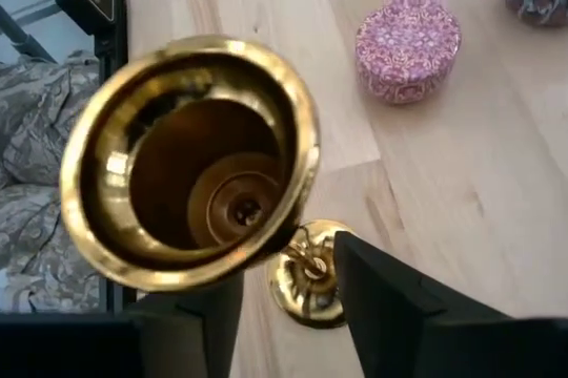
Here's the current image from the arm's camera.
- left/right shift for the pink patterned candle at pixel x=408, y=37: Right: 7.8 cm.
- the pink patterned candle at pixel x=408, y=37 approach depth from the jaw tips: 12.7 cm.
